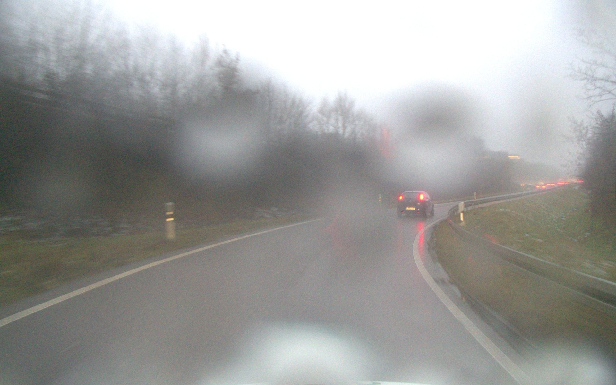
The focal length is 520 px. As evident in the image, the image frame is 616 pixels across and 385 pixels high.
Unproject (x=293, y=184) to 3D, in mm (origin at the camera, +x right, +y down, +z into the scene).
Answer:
(-1558, -382, 41657)

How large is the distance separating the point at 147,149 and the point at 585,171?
778 inches

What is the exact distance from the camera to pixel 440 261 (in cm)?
1258

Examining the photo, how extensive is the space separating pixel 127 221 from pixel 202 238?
24.4 ft

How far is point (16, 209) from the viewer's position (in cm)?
1601

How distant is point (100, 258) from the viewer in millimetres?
9589

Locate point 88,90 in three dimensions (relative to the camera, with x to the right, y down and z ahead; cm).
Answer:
(-869, -364, 2004)

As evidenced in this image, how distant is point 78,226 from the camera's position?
1729cm

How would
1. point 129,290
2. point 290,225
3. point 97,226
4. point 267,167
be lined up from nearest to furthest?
1. point 129,290
2. point 97,226
3. point 290,225
4. point 267,167

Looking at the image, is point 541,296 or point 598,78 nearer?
point 541,296

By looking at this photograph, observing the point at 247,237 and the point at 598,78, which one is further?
the point at 598,78

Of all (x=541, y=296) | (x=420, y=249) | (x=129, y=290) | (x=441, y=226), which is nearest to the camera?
(x=541, y=296)

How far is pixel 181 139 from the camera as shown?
1126 inches

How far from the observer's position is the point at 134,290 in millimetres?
7009

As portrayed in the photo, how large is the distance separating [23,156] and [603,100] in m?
24.1

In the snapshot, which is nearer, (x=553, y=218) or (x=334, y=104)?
(x=553, y=218)

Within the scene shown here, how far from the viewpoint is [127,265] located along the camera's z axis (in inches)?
354

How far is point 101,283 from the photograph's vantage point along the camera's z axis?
24.8ft

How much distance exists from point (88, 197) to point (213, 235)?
7.80 m

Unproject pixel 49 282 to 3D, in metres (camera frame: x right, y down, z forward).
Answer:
(-3.72, 1.25, 7.30)

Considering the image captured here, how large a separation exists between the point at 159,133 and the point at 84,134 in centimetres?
489

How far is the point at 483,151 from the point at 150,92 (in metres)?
22.7

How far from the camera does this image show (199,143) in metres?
28.1
